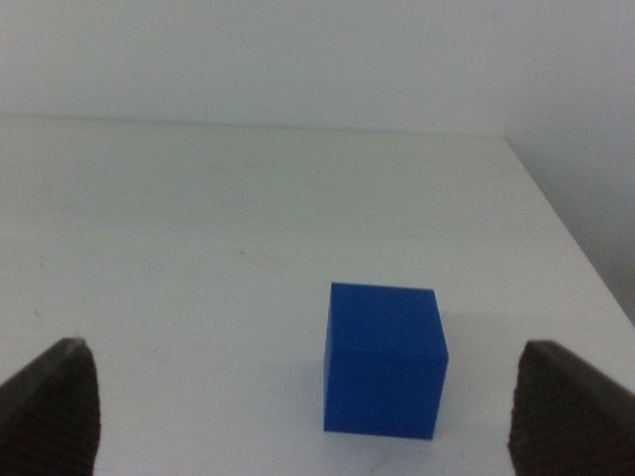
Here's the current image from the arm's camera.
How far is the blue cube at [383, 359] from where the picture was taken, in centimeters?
The blue cube at [383, 359] sits about 28.8cm away.
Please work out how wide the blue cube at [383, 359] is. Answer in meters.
About 0.050m, judging by the image.
